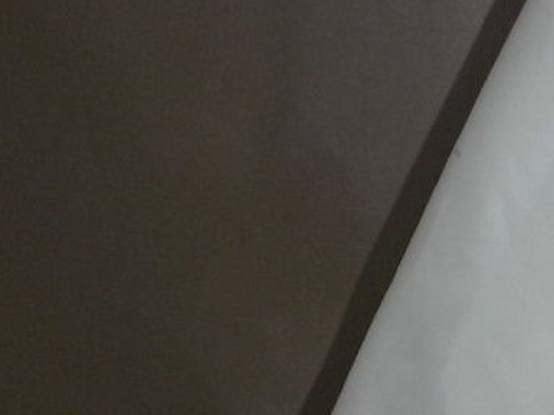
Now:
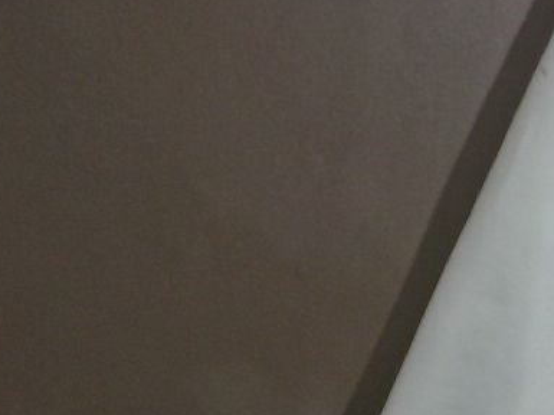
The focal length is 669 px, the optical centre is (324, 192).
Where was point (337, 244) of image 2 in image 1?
[272, 306]
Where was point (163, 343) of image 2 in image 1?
[110, 398]
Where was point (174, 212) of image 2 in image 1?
[122, 279]
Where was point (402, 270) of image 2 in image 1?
[331, 329]
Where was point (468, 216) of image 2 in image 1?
[391, 280]
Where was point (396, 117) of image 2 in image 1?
[327, 191]
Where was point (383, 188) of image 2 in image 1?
[314, 255]
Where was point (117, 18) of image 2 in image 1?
[72, 104]
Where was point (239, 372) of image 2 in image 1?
out of view
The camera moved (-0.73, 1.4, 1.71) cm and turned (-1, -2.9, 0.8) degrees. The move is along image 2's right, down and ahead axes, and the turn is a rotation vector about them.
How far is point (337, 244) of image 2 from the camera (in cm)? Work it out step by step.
Match in image 1: (272, 306)
Lens distortion: small
Corrected for the turn = (272, 306) rotated by (1, 2.9, -0.8) degrees = (308, 294)
Parallax in y = 294 − 244 = 50 px
Pixels from centre = 294 − 192 = 102 px
Depth = (focal length × move down − pixels from centre × move ahead) / parallax = (669 × 1.4 − 102 × 1.71) / 50 = (936.6 − 174.42) / 50 = 762.18 / 50 = 15.2 cm
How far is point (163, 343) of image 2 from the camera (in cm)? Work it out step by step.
Match in image 1: (110, 398)
Lens distortion: small
Corrected for the turn = (110, 398) rotated by (1, 2.9, -0.8) degrees = (151, 385)
Parallax in y = 385 − 343 = 42 px
Pixels from centre = 385 − 192 = 193 px
Depth = (focal length × move down − pixels from centre × move ahead) / parallax = (669 × 1.4 − 193 × 1.71) / 42 = (936.6 − 330.03) / 42 = 606.57 / 42 = 14.4 cm
